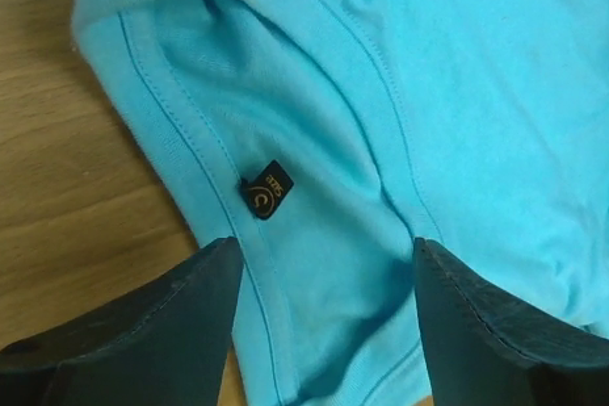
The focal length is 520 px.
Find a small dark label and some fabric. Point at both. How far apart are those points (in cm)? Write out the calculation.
Small dark label: at (265, 192), depth ≈ 17.3 cm
Fabric: at (478, 61), depth ≈ 22.3 cm
Offset across the image ≈ 10.2 cm
Depth offset = 22.3 − 17.3 = 5.0 cm
Total distance = √(offset across the image² + depth offset²) = √(10.2² + 5.0²) = 11.4 cm
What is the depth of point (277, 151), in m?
0.18
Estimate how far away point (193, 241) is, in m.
0.17
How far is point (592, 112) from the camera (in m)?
0.29
